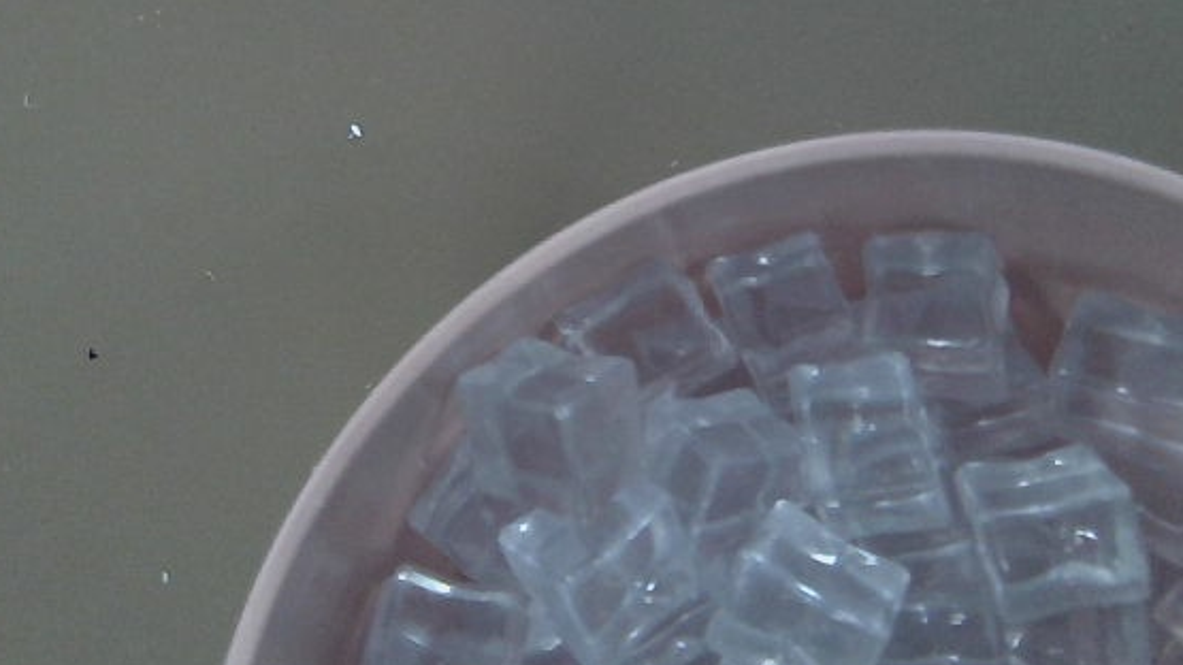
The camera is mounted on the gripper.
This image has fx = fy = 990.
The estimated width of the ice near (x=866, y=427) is 0.02 meters.
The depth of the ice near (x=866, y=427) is 0.17 meters.
